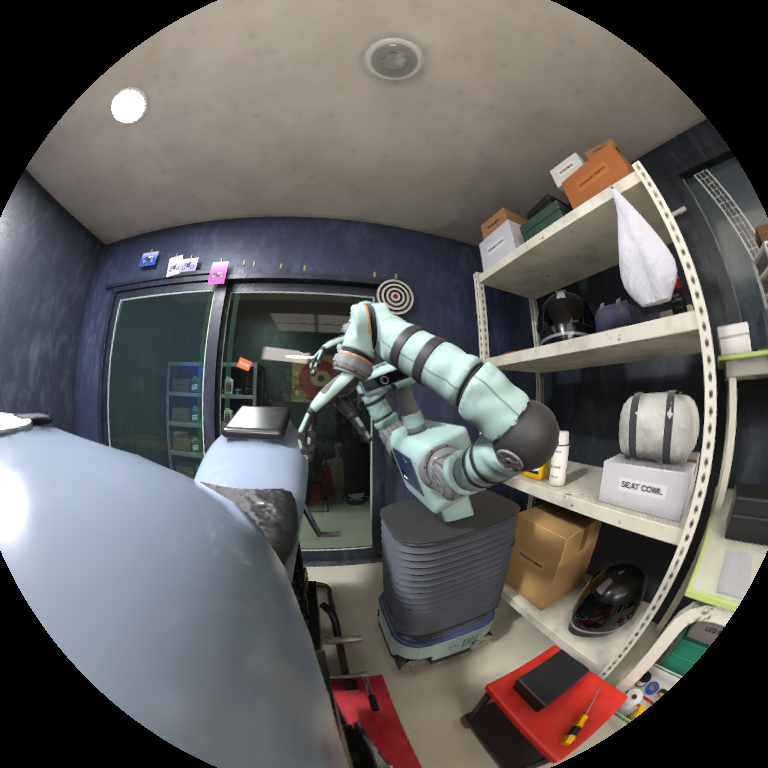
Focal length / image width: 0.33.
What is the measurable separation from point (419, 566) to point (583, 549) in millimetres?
715

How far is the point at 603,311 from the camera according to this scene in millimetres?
538

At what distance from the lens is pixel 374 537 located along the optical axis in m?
1.493

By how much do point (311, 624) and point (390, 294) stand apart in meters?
1.662

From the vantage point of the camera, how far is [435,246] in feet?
5.458

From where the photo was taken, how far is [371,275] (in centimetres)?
152.7

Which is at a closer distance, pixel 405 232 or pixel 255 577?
pixel 255 577

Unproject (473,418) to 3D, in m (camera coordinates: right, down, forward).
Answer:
(0.105, 0.040, 0.281)

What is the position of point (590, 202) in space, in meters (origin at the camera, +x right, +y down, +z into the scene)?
(0.661, -0.581, 0.459)

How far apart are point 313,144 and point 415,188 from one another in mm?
654

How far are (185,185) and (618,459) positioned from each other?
242.0 centimetres

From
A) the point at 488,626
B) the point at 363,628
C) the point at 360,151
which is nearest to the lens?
the point at 488,626

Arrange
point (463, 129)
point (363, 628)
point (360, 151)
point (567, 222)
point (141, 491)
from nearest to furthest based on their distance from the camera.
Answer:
point (141, 491) < point (567, 222) < point (463, 129) < point (363, 628) < point (360, 151)

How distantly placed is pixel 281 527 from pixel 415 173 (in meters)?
1.641

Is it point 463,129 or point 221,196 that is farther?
point 221,196

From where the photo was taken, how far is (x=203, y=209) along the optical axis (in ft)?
3.652

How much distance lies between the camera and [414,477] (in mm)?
702

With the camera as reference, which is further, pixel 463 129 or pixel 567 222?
pixel 463 129

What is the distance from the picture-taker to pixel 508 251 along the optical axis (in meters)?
0.939

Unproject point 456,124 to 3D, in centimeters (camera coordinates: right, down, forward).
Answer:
(33.5, -119.8, 68.4)

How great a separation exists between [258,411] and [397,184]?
4.644 ft

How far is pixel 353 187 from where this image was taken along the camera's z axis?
1183mm

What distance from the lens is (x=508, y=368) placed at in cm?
109.9
